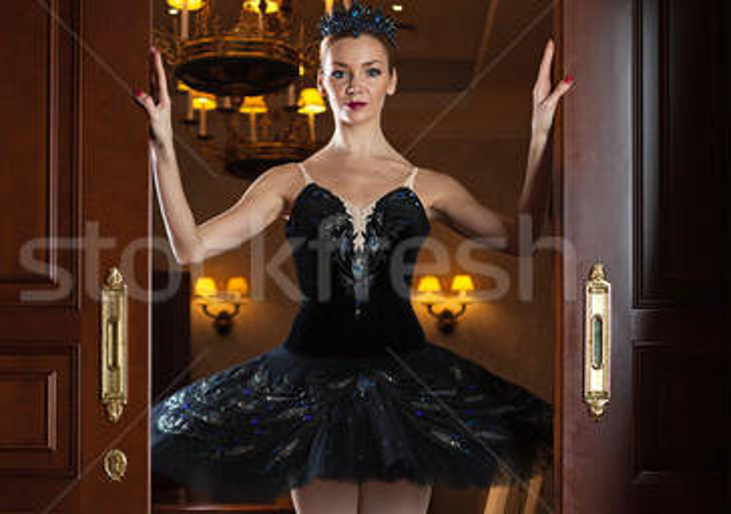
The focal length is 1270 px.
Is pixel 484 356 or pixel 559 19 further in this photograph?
pixel 484 356

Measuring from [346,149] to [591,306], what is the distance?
39.7 inches

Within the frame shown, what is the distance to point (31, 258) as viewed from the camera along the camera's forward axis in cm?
287

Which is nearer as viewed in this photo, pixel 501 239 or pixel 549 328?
pixel 501 239

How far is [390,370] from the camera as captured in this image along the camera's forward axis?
3388mm

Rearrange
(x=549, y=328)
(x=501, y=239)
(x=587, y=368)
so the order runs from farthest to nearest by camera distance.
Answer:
(x=549, y=328)
(x=501, y=239)
(x=587, y=368)

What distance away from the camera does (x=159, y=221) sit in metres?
8.49

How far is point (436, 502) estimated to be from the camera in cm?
799

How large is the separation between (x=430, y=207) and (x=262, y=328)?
541cm

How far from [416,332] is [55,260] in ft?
3.60

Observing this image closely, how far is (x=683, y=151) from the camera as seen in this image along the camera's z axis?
2.87 m

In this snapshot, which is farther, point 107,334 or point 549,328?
point 549,328

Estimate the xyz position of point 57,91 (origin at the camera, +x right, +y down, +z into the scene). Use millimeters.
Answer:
(-711, -382, 2891)

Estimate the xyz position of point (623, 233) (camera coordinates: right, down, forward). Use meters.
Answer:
(0.57, -0.05, 2.84)

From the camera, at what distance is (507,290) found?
8.67 m

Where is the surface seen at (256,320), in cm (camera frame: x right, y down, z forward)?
(-77, 44, 884)

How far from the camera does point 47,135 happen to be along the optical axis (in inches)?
114

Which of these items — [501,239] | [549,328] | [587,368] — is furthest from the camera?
[549,328]

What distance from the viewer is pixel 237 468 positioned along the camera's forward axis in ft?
10.5

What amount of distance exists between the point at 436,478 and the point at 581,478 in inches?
16.9

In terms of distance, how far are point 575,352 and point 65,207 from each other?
1195 millimetres

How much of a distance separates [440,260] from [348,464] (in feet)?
18.4

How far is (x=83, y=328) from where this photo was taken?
2.86 meters
